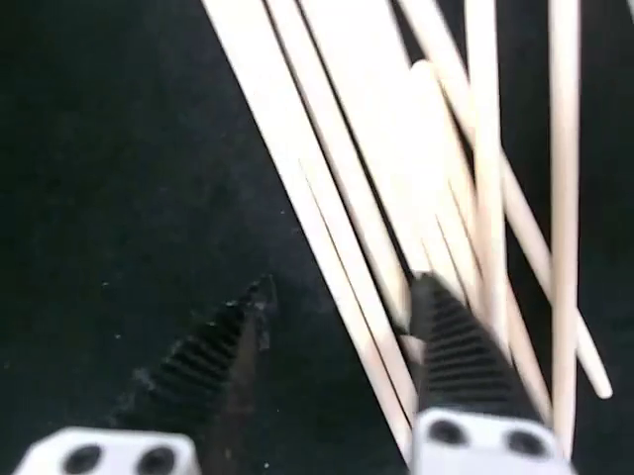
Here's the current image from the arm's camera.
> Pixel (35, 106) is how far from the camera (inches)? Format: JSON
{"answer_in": 4}
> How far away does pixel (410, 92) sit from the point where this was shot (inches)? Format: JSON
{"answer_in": 4}
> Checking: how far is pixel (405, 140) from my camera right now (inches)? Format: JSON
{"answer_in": 4}
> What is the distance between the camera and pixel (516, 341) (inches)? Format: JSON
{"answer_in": 5}
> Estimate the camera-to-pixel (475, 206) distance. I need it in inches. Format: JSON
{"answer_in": 5}
